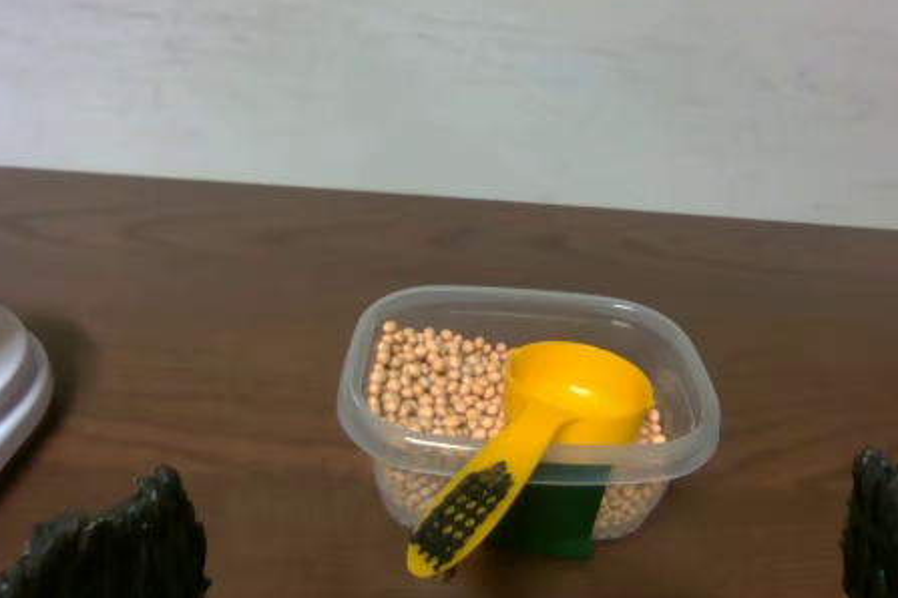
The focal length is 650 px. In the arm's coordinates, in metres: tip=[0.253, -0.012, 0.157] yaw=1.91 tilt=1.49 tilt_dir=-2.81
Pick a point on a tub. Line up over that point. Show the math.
Tub: pixel (366, 422)
Spot straight below the gripper: below the image
Error right in the image ≈ -0.047 m
Error up in the image ≈ 0.129 m
Image right, in the arm's axes = (cos(yaw), sin(yaw)) = (cos(1.91), sin(1.91)) = (-0.333, 0.943)
Image up, in the arm's axes = (-sin(yaw), cos(yaw)) = (-0.943, -0.333)
Move = error right × image right + error up × image up = -0.047 × (-0.333, 0.943) + 0.129 × (-0.943, -0.333) = (-0.106, -0.087) m
Target = tip + move = (0.253, -0.012) + (-0.106, -0.087) = (0.147, -0.099) m
Length of the move = √((-0.106)² + (-0.087)²) = 0.137 m
Lined up to begin with (within 0.02 m)? 0.137 ≥ 0.02, so no
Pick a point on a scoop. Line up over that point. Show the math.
Scoop: pixel (563, 404)
Spot straight below the gripper: below the image
Error right in the image ≈ 0.032 m
Error up in the image ≈ 0.163 m
Image right, in the arm's axes = (cos(yaw), sin(yaw)) = (cos(1.91), sin(1.91)) = (-0.333, 0.943)
Image up, in the arm's axes = (-sin(yaw), cos(yaw)) = (-0.943, -0.333)
Move = error right × image right + error up × image up = 0.032 × (-0.333, 0.943) + 0.163 × (-0.943, -0.333) = (-0.164, -0.024) m
Target = tip + move = (0.253, -0.012) + (-0.164, -0.024) = (0.089, -0.036) m
Length of the move = √((-0.164)² + (-0.024)²) = 0.166 m
Lined up to begin with (within 0.02 m)? 0.166 ≥ 0.02, so no
